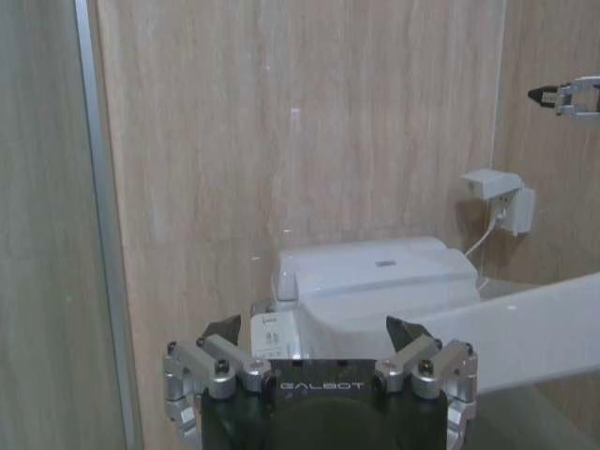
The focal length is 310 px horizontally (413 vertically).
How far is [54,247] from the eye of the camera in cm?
69.6

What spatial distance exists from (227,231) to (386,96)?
1.720ft

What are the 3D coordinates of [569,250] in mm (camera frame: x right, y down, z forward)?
(653, 42, 734)

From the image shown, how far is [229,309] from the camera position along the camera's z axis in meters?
0.86

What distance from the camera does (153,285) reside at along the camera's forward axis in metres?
0.81

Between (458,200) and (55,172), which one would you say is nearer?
(55,172)

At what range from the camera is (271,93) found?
2.640ft

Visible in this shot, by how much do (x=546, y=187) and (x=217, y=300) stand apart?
90.5cm

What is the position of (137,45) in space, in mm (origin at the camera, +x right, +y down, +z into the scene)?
(-405, -337, 743)

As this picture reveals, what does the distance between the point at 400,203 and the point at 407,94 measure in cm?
23.6

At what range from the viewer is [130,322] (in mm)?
810

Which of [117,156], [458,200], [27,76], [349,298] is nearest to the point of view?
[349,298]

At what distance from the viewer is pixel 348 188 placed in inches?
34.48

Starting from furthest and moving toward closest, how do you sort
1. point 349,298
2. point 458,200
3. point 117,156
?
point 458,200, point 117,156, point 349,298

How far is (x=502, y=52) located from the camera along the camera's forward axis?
34.90 inches

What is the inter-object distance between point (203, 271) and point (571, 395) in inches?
38.23

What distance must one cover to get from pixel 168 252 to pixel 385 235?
2.043ft

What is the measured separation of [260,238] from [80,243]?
16.86 inches

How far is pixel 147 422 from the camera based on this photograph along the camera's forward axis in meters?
0.84

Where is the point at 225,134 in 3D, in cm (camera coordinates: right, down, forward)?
(-20.3, -18.6, 80.2)

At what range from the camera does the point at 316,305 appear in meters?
0.57
